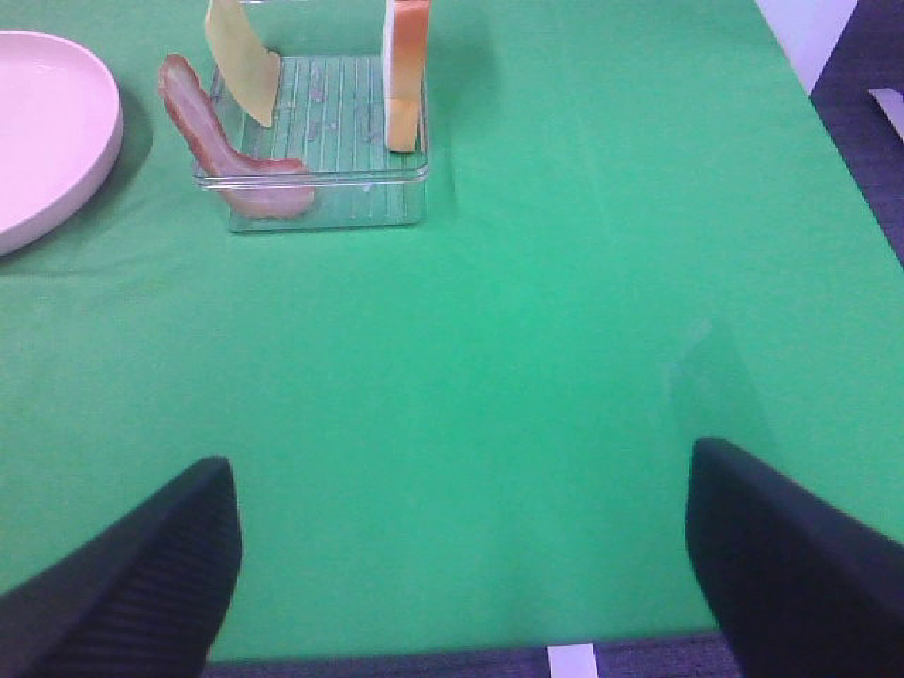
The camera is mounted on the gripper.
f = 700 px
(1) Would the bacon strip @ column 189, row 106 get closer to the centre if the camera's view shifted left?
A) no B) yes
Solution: B
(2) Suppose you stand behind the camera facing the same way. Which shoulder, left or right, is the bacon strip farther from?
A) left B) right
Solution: B
